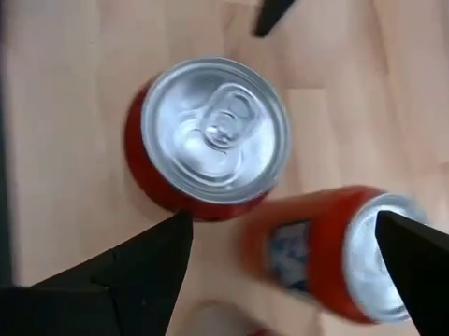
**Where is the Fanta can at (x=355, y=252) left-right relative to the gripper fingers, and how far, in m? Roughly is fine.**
0.03 to the right

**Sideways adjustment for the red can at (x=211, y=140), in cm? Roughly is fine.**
3 to the left

